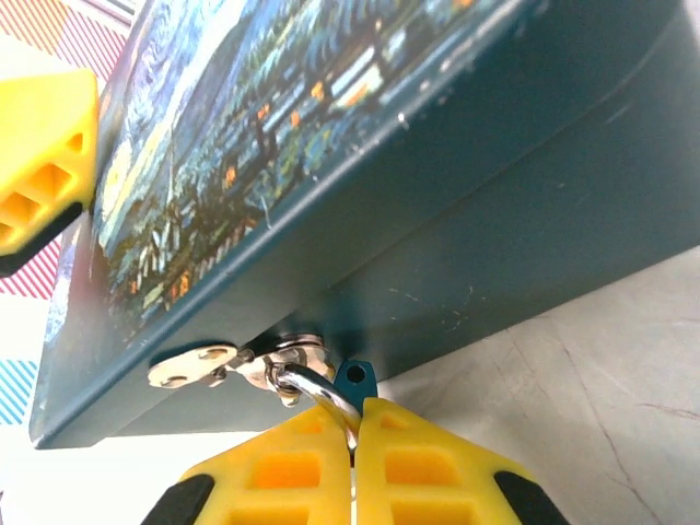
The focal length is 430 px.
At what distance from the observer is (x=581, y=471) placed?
85 mm

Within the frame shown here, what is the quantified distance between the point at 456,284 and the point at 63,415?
9.2 centimetres

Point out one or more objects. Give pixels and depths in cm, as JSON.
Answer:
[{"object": "metal hasp", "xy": [198, 364], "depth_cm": 7.3}]

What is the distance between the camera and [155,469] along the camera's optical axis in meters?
0.227

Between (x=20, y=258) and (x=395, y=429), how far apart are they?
13.0 cm

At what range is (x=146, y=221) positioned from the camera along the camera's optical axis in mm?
85

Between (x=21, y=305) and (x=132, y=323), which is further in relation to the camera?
(x=21, y=305)

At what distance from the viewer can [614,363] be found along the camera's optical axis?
85 millimetres

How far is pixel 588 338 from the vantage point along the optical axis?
0.089m

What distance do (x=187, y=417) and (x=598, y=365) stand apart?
0.108 meters

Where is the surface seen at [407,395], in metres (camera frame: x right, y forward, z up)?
(0.017, 0.120, -0.037)

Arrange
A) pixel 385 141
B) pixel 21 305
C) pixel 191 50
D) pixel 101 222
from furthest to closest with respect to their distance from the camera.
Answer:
1. pixel 21 305
2. pixel 101 222
3. pixel 191 50
4. pixel 385 141

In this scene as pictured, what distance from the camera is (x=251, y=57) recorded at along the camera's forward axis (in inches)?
2.53

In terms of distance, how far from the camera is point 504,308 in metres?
0.090

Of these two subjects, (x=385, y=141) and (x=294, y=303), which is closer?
(x=385, y=141)

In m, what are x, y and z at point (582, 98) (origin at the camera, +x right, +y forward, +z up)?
(0.022, 0.040, 0.015)

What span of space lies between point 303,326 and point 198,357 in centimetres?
1.9

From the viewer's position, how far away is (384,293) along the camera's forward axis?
73 millimetres
